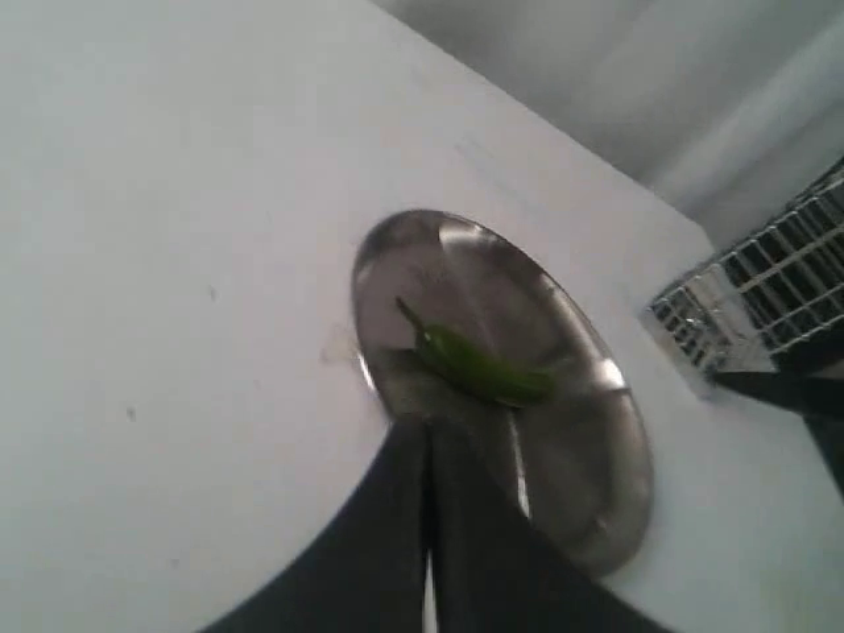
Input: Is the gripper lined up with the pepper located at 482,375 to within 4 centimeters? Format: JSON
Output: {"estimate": false}
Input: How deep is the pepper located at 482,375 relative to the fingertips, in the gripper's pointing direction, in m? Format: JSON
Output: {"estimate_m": 0.221}
